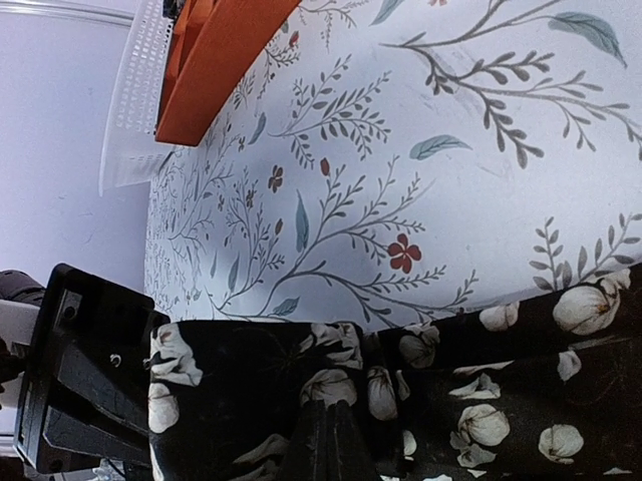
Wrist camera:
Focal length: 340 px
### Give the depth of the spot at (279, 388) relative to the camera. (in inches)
The camera is 3.7 in from the spot at (279, 388).

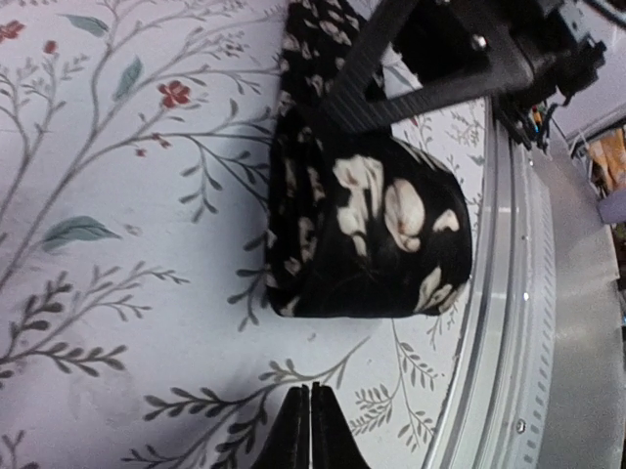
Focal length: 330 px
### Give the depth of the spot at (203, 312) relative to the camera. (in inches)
The camera is 4.1 in from the spot at (203, 312).

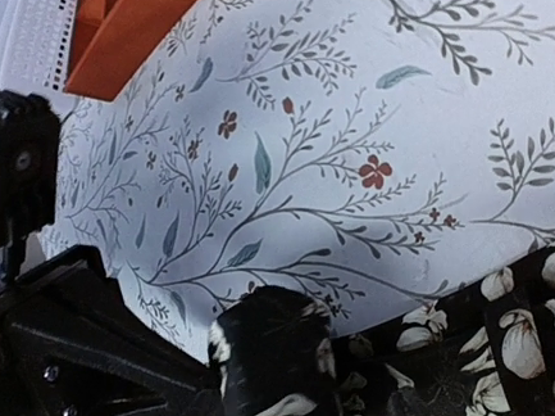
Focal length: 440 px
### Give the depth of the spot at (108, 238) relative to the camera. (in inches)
The camera is 14.1 in from the spot at (108, 238).

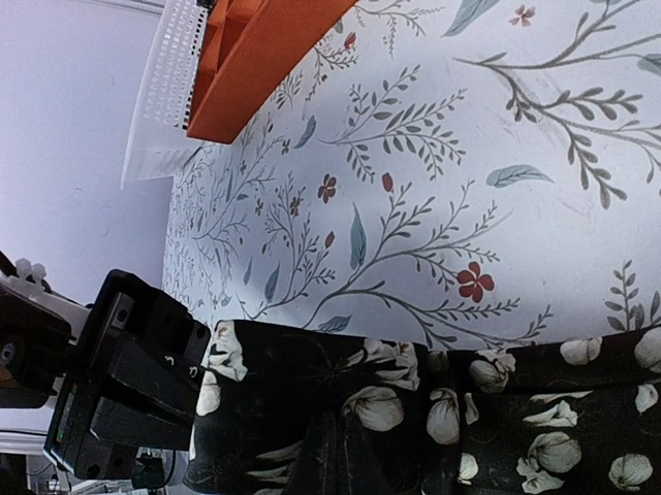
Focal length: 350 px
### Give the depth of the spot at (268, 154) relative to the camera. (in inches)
The camera is 10.5 in from the spot at (268, 154).

